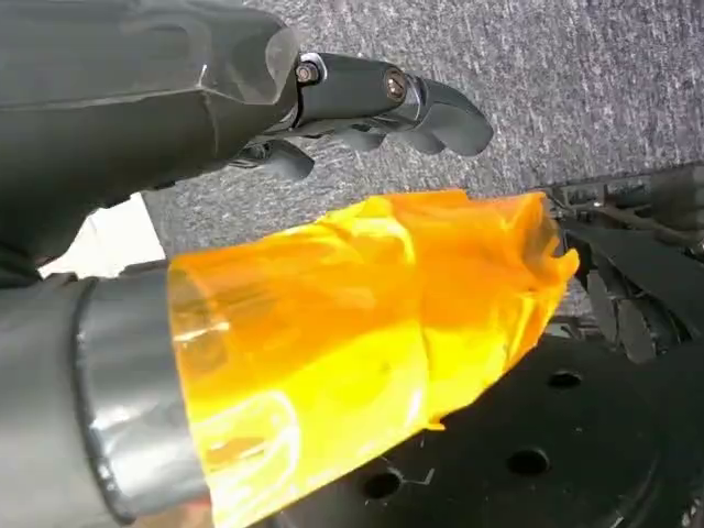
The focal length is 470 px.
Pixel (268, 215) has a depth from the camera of 89.1 cm.
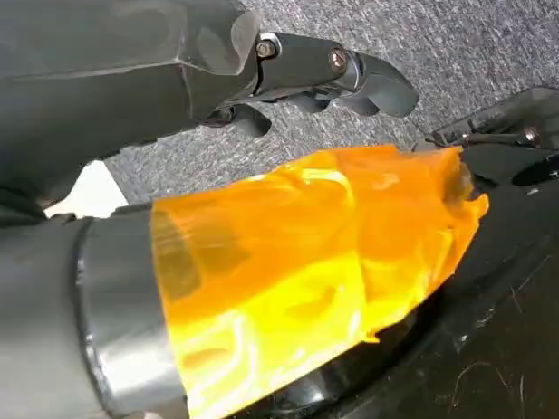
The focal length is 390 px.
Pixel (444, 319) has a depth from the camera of 11.8 cm.
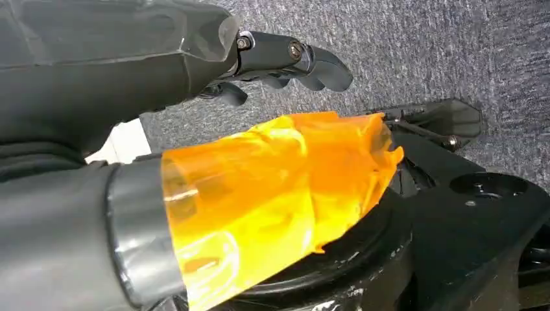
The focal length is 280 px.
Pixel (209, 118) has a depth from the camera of 88.4 cm.
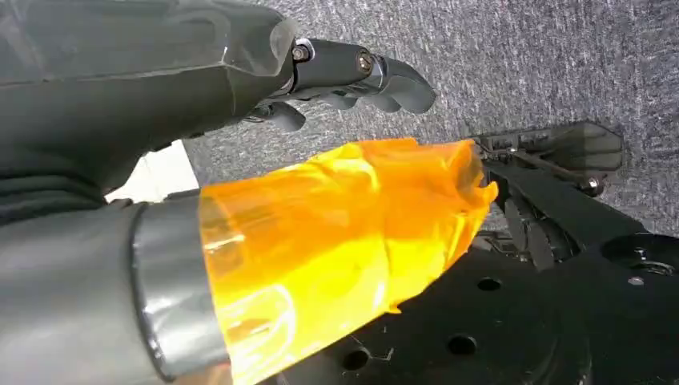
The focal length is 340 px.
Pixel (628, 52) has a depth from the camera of 45.8 cm.
